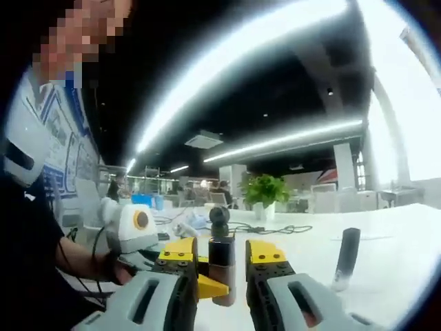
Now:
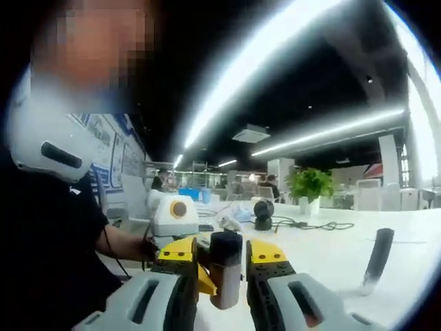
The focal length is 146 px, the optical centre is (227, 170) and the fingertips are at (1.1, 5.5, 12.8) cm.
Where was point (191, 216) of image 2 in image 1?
[151, 225]
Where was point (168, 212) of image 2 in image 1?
[132, 222]
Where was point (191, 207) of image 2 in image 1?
[150, 216]
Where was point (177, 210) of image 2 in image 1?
[140, 221]
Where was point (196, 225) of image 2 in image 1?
[156, 234]
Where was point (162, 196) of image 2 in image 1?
[123, 205]
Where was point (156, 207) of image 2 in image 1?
[118, 217]
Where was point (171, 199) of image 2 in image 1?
[133, 209]
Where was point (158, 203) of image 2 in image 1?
[121, 212]
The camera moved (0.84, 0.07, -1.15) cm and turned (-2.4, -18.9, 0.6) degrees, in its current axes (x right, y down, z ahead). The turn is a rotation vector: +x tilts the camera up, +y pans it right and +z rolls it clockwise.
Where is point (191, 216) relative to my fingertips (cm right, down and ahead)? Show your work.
Same point in image 1: (151, 225)
Lens distortion: too large to triangulate
Depth ≈ 22.0 cm
Right of the camera ≈ -5.7 cm
Down from the camera ≈ 7.4 cm
Offset = (right, down, depth) − fingertips = (-5.7, 7.4, 22.0) − (1.1, 5.5, 12.8) = (-6.8, 1.9, 9.2) cm
Between the fingers? no
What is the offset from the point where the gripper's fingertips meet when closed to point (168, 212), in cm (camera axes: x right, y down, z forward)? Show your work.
Same point in image 1: (132, 222)
Lens distortion: too large to triangulate
Depth ≈ 19.5 cm
Right of the camera ≈ -8.6 cm
Down from the camera ≈ 6.1 cm
Offset = (right, down, depth) − fingertips = (-8.6, 6.1, 19.5) − (1.1, 5.5, 12.8) = (-9.7, 0.6, 6.7) cm
Between the fingers? no
